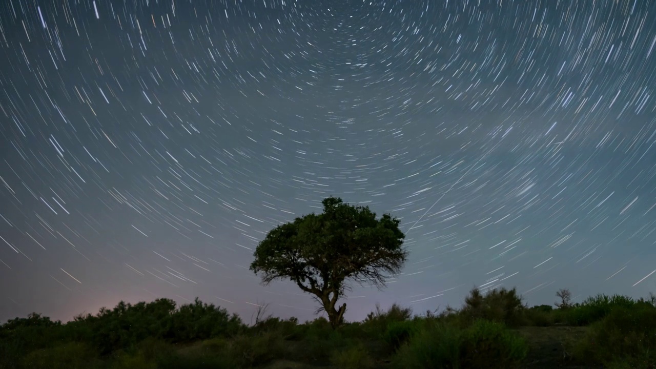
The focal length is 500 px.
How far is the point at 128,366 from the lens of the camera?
1142 centimetres

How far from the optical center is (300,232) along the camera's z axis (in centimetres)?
2323

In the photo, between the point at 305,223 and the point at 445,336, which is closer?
the point at 445,336

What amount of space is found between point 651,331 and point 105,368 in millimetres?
13494

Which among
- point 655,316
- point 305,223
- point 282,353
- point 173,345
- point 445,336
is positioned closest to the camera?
point 445,336

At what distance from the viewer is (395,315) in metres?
21.1

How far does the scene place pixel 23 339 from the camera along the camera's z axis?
740 inches

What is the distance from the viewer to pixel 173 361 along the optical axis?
11.6 meters

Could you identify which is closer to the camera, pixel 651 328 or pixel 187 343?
pixel 651 328

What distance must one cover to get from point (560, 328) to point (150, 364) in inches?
505

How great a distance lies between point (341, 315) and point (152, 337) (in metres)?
8.87

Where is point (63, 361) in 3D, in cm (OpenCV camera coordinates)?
(-709, 475, 1330)

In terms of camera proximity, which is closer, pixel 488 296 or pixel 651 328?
pixel 651 328

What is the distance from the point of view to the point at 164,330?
18312mm

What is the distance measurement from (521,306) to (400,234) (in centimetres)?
709

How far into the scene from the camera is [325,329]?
20828 mm

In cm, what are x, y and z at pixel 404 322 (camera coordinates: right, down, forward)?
(254, 462, 1656)

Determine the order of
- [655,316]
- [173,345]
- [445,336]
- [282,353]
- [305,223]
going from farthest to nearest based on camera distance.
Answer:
1. [305,223]
2. [173,345]
3. [282,353]
4. [655,316]
5. [445,336]

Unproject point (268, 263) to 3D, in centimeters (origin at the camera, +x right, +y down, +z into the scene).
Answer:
(-284, 378, 2381)

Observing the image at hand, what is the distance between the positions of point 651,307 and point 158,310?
17.3 metres

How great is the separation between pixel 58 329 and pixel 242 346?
9.46 m

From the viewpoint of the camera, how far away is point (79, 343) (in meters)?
16.2

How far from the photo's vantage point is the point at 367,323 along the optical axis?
20.4 metres
